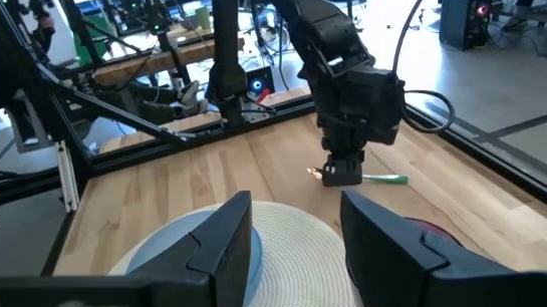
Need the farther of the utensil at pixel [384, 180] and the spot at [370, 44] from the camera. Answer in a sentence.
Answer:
Between the utensil at pixel [384, 180] and the spot at [370, 44], the greater distance from the camera belongs to the spot at [370, 44].
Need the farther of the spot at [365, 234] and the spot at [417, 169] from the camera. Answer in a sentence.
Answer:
Between the spot at [365, 234] and the spot at [417, 169], the greater distance from the camera belongs to the spot at [417, 169].
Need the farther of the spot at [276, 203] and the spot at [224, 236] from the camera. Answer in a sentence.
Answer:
Between the spot at [276, 203] and the spot at [224, 236], the greater distance from the camera belongs to the spot at [276, 203].
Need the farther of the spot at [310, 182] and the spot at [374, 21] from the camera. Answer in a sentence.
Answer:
Between the spot at [310, 182] and the spot at [374, 21], the greater distance from the camera belongs to the spot at [374, 21].
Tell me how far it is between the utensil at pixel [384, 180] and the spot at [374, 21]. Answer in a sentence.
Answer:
A straight line from the utensil at pixel [384, 180] to the spot at [374, 21] would be 442.9 centimeters long.
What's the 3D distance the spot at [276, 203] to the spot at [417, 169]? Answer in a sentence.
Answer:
distance from the spot at [276, 203] to the spot at [417, 169] is roughly 25.2 centimeters
